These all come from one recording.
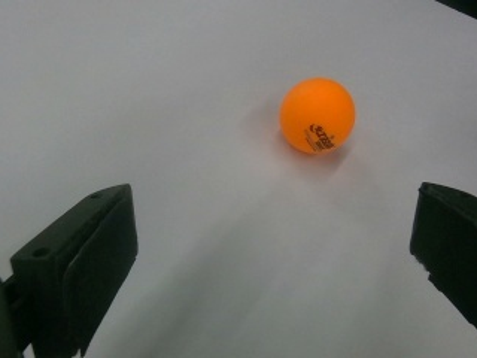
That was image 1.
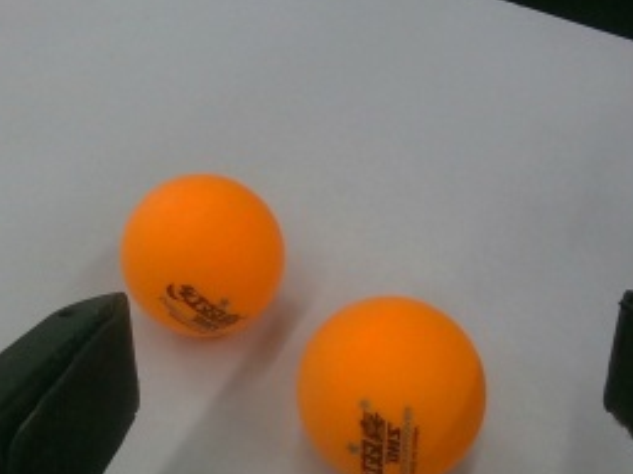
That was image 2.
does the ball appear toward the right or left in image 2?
left

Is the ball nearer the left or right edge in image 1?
right

